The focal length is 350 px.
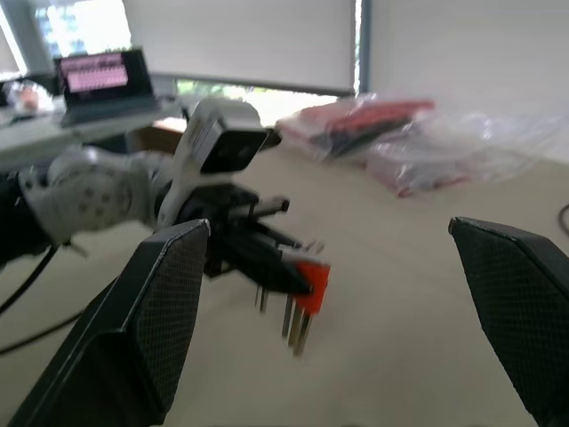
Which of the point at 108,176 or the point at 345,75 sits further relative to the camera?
the point at 345,75

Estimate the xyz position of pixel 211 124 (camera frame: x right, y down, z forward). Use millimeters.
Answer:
(-44, -57, 224)

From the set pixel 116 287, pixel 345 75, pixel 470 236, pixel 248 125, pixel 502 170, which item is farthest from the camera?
pixel 345 75

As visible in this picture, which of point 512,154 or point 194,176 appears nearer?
point 194,176

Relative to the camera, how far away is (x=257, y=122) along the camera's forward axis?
23.8cm

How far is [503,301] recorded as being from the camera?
7.8 cm

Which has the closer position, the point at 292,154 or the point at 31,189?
the point at 31,189

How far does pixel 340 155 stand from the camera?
0.624 m

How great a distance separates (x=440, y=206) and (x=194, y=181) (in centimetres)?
34.5

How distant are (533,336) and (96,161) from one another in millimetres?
290

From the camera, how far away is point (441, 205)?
1.527ft

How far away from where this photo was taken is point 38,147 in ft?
3.102

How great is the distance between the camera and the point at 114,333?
5.7cm

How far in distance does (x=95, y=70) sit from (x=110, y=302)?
4.220 ft

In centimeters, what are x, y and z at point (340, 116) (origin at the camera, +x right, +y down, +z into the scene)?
(11.6, -18.7, 67.8)

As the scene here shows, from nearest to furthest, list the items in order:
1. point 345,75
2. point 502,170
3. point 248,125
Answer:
point 248,125
point 502,170
point 345,75

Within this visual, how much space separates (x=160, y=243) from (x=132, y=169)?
23.0 centimetres

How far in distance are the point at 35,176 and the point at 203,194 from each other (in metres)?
0.133

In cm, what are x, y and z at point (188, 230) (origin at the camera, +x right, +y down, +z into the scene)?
(-2.3, 0.4, 8.7)

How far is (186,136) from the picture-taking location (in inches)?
9.60

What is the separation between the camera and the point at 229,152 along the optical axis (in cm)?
24.0

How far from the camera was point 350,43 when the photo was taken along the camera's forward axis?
0.850 metres

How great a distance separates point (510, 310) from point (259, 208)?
20.0 centimetres
